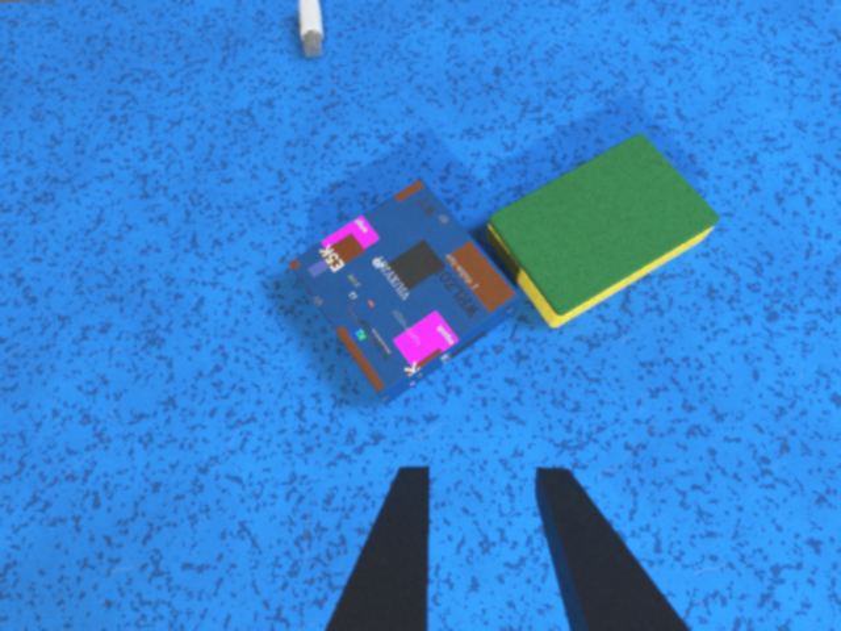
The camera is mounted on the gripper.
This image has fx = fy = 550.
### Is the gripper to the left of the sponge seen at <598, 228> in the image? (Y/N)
Y

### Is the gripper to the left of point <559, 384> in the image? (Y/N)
Y

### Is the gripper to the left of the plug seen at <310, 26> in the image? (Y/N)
N

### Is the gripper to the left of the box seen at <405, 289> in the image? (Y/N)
N

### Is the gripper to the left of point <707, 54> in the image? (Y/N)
Y

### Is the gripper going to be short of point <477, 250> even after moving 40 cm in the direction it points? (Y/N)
N

